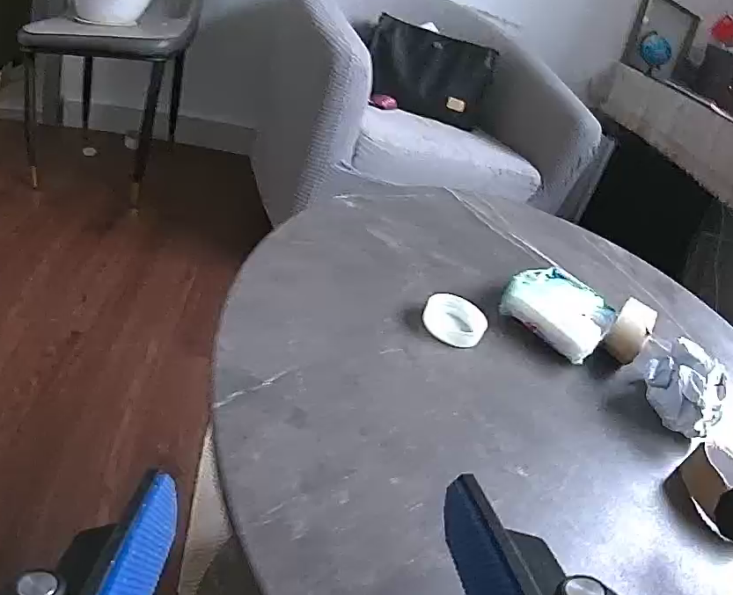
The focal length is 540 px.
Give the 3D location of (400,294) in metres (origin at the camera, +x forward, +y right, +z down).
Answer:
(0.285, 0.018, -0.001)

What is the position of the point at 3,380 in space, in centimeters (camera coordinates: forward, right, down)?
(73.2, -58.9, 12.7)

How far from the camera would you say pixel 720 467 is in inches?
8.51

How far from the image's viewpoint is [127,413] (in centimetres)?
77.2

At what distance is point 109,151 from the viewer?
1.482 m

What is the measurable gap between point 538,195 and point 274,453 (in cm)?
118.0

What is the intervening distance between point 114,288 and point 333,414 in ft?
3.058

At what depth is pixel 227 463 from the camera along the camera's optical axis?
6.63 inches

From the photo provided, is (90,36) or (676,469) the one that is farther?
(90,36)

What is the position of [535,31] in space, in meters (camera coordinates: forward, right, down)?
(1.503, 0.545, -0.839)

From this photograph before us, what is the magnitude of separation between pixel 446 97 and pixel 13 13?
202.6cm

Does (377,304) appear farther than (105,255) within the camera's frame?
No

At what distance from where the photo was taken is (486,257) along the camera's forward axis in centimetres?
35.3

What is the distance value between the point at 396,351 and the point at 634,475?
13.1 centimetres

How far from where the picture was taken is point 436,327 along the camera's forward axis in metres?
0.262

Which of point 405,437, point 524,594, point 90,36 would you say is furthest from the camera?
point 90,36

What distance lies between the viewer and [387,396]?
21.8cm

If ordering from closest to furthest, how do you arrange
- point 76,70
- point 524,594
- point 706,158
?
point 524,594 < point 706,158 < point 76,70

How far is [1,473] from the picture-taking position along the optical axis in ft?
1.994

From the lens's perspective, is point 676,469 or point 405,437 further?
point 676,469

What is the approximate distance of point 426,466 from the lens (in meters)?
0.195

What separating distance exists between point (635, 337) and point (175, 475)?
0.650 metres

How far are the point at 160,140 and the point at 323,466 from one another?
1.686 meters
